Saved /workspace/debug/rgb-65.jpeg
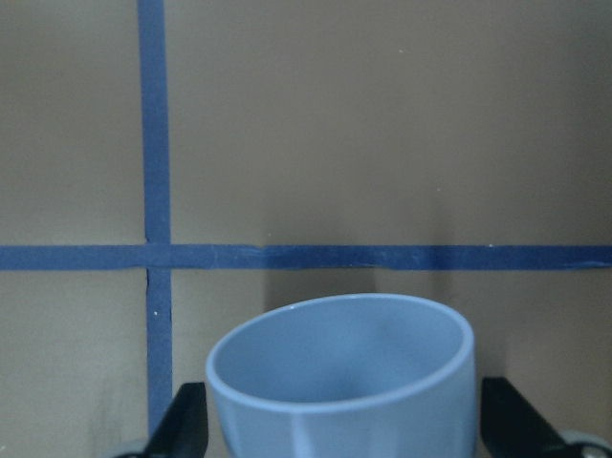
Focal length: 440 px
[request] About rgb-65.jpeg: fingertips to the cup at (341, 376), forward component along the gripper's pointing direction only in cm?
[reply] 0.6 centimeters
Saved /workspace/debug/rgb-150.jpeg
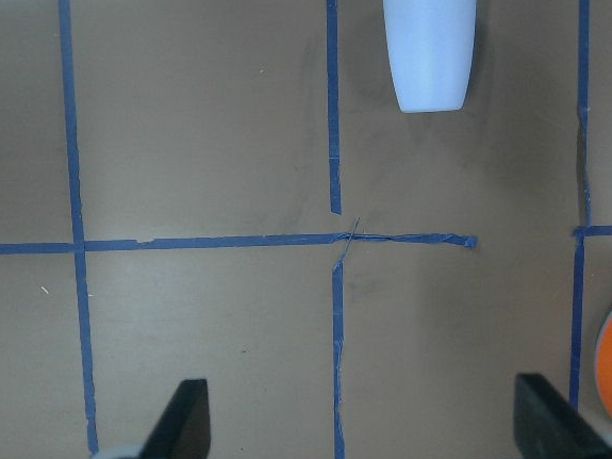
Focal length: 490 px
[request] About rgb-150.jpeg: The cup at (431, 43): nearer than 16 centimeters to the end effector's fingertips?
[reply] Nope
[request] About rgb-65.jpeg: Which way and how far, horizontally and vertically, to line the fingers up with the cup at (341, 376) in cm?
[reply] Right 0.1 centimeters, up 0.2 centimeters
